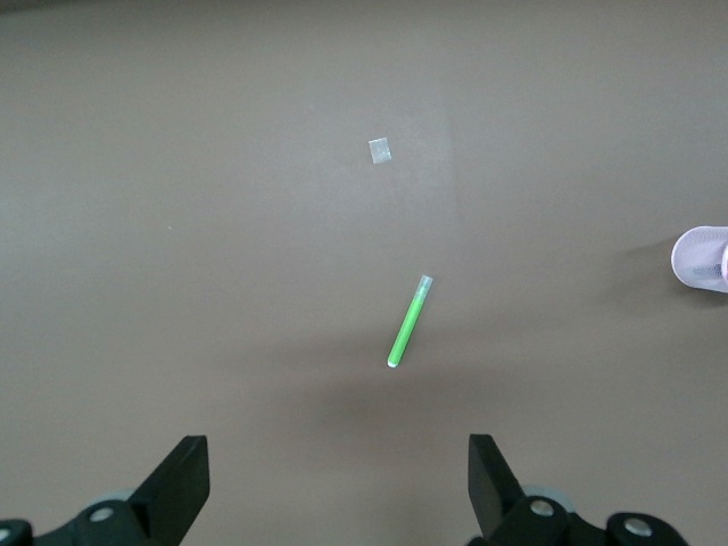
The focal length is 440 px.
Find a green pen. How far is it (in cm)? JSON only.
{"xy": [411, 319], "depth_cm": 58.7}
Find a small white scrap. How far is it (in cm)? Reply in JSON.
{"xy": [378, 147], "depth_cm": 57.6}
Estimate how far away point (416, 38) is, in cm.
55.9
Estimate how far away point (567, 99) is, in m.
0.559
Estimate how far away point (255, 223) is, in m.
0.593
